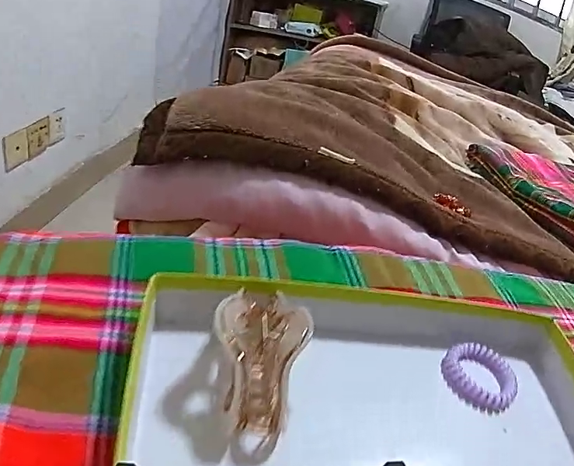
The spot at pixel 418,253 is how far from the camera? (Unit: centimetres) Around 50.5 cm.
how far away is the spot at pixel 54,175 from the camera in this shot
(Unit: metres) I'd say 1.226 m.
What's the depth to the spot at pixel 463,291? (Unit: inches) 14.4 in or so.
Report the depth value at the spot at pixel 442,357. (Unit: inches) The depth is 11.6 in.
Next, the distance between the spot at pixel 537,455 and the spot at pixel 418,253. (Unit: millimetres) My estimate is 288 mm.
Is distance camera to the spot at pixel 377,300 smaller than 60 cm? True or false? true
